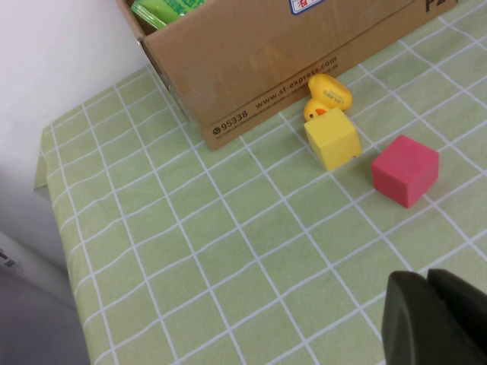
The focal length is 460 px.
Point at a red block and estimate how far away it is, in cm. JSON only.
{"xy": [406, 169], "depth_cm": 37.3}
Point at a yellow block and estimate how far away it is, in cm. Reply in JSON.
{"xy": [332, 133], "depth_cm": 41.6}
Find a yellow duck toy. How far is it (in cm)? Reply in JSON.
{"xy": [330, 94], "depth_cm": 44.1}
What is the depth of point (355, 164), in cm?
43.6
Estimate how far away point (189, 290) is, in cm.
41.5
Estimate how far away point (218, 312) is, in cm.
39.6
